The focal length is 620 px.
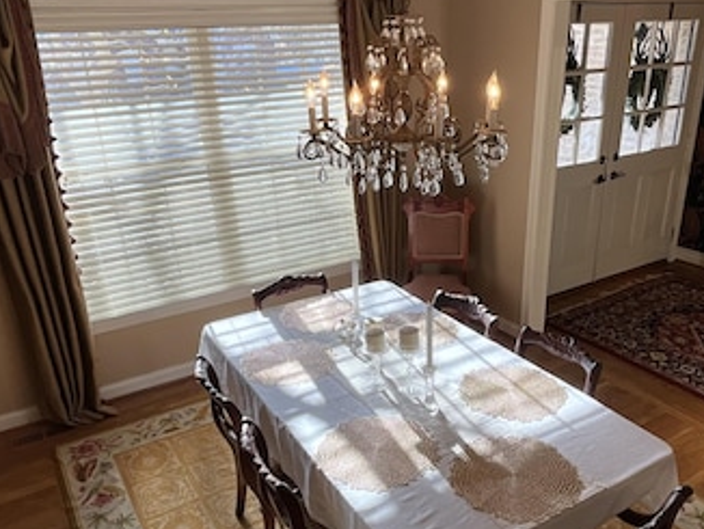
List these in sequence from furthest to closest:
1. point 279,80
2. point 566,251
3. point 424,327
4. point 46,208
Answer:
point 566,251, point 279,80, point 46,208, point 424,327

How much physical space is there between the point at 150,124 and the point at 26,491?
1.92 meters

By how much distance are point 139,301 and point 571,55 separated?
3.06 metres

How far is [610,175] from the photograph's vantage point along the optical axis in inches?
179

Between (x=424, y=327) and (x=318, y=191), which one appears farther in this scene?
(x=318, y=191)

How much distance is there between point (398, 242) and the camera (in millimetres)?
4168

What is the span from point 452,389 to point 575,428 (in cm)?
46

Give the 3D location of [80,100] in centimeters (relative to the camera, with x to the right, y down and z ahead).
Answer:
(-132, -79, 322)

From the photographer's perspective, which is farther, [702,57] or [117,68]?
[702,57]

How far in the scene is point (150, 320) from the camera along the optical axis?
3.65 m

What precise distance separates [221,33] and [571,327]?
285 centimetres

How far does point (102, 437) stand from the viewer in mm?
3291

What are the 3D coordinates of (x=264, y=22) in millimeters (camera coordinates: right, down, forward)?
(-461, -1293, 3522)

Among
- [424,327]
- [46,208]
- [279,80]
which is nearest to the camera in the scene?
[424,327]

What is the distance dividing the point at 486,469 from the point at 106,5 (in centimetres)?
275

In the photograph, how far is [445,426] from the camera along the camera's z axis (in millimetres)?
1997

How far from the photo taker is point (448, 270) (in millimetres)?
4298

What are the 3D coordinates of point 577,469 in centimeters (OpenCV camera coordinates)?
(67, 61, 173)

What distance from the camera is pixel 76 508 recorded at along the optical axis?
109 inches

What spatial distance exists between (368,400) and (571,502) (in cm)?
79

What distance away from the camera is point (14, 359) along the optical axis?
11.1 ft

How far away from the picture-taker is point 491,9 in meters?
3.80

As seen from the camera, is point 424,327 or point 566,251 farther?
point 566,251
